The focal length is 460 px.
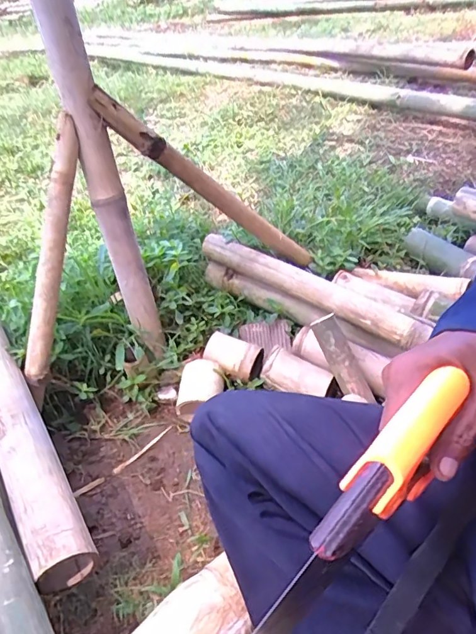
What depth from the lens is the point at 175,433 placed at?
0.844m

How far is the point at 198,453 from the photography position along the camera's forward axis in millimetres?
554

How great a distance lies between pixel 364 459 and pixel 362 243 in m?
0.911

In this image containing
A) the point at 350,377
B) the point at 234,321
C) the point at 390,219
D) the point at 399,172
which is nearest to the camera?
the point at 350,377

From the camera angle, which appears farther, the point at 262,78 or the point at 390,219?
the point at 262,78

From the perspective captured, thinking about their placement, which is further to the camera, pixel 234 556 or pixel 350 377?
pixel 350 377

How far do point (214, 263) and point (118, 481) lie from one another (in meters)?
0.502

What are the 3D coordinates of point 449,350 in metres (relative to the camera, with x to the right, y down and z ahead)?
(0.147, 0.023, 0.320)

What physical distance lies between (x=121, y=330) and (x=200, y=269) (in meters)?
0.245

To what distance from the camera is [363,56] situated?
6.794ft

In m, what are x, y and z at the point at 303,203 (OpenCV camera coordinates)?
(0.183, -0.317, 1.278)

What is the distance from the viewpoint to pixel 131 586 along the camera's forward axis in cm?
63.1

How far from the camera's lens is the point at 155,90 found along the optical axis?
2069mm

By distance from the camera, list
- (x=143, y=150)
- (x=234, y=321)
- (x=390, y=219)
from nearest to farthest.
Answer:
(x=143, y=150)
(x=234, y=321)
(x=390, y=219)

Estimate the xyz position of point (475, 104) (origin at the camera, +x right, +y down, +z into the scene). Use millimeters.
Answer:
(784, -701, 1512)

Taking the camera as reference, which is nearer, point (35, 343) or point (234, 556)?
point (234, 556)

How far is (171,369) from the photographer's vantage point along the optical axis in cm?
93.3

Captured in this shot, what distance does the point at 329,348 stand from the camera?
0.825m

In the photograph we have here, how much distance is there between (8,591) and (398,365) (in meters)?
0.453

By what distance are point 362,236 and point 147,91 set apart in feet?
4.660

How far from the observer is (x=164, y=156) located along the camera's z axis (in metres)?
0.739

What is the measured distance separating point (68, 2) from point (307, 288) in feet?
1.944

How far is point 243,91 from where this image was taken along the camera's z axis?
1.983 meters
